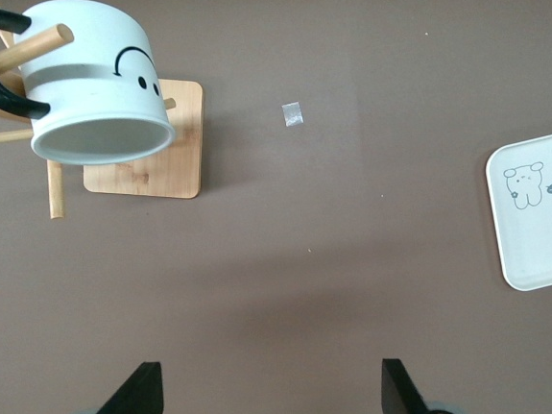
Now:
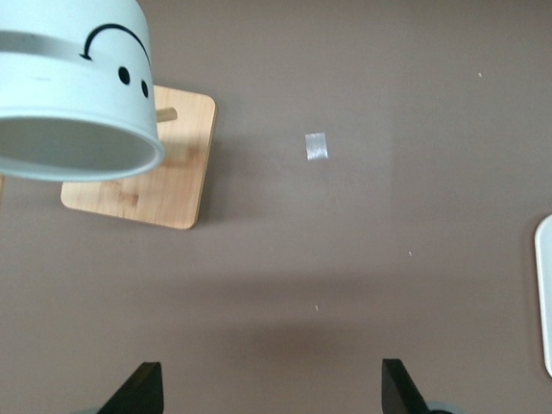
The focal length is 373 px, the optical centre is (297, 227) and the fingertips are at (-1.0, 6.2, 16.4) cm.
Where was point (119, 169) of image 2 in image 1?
[141, 150]
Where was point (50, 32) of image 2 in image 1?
[92, 60]
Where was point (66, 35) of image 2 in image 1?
[103, 61]
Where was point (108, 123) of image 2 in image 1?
[139, 117]
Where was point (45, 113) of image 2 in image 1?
[100, 116]
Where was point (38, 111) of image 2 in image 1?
[96, 116]
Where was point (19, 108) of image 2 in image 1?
[83, 115]
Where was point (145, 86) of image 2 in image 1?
[156, 88]
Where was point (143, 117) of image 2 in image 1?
[158, 110]
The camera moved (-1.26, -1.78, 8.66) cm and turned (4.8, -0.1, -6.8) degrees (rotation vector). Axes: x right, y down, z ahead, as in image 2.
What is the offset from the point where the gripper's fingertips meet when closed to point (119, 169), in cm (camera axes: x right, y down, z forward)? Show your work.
Same point in image 1: (141, 150)
Lens distortion: small
Without the rotation = (141, 150) rotated by (-4.8, 0.1, 6.8) degrees = (152, 165)
Disparity in x = 152 − 119 = 33 px
Pixels from centre = 152 − 297 = -145 px
Depth = (focal length × move right − pixels from centre × move ahead) / disparity = (373 × (-1.26) − (-145) × 8.66) / 33 = (-469.98 − (-1255.7)) / 33 = 785.72 / 33 = 23.8 cm
Right of the camera = (x − centre x) × depth / focal length = (119 − 297) × 23.8 / 373 = -11.4 cm
Down from the camera = (y − centre y) × depth / focal length = (169 − 227) × 23.8 / 373 = -3.7 cm
Offset = (right, down, depth) − fingertips = (-11.4, -3.7, 23.8) − (-1.0, 6.2, 16.4) = (-10.4, -9.9, 7.4) cm
Between the fingers? no
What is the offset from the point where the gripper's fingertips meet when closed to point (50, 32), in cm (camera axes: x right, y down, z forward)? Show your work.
Same point in image 1: (92, 60)
Lens distortion: small
Without the rotation = (92, 60) rotated by (-4.8, 0.1, 6.8) degrees = (119, 74)
Disparity in x = 119 − 50 = 69 px
Pixels from centre = 119 − 297 = -178 px
Depth = (focal length × move right − pixels from centre × move ahead) / disparity = (373 × (-1.26) − (-178) × 8.66) / 69 = (-469.98 − (-1541.48)) / 69 = 1071.5 / 69 = 15.5 cm
Right of the camera ≈ -10.4 cm
Down from the camera ≈ -8.2 cm
Offset = (right, down, depth) − fingertips = (-10.4, -8.2, 15.5) − (-1.0, 6.2, 16.4) = (-9.4, -14.4, -0.9) cm
Between the fingers? no
